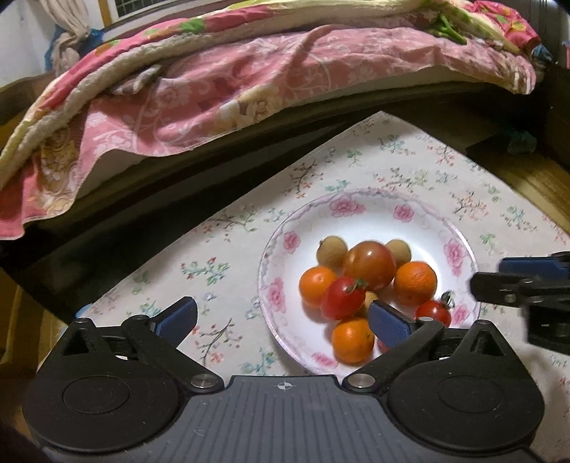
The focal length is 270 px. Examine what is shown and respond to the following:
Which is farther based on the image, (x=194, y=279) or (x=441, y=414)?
(x=194, y=279)

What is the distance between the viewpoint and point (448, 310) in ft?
0.544

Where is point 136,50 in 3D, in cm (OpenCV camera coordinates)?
(-15.4, -19.9, 19.2)

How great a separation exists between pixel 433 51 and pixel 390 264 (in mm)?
393

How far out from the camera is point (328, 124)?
0.321 metres

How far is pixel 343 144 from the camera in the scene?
0.330 metres

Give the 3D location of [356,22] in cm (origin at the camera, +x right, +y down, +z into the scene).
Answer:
(12.4, -37.1, 32.5)

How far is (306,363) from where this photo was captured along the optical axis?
0.521 ft

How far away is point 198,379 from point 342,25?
461mm

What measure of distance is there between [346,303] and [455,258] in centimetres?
11.9

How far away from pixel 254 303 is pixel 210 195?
0.148m

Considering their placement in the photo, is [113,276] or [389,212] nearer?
[389,212]

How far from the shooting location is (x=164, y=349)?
7.4cm

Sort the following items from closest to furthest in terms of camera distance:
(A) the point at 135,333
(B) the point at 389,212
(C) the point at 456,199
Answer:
(A) the point at 135,333
(B) the point at 389,212
(C) the point at 456,199

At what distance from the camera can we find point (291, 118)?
1.025 ft

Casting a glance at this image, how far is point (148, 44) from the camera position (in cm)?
19.7

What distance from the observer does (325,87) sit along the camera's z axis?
289mm

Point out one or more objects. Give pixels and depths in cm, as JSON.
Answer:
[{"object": "pink floral blanket", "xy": [214, 88], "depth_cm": 24.3}, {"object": "large tomato", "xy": [371, 264], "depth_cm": 18.9}, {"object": "white plate", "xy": [374, 224], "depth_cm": 25.0}]
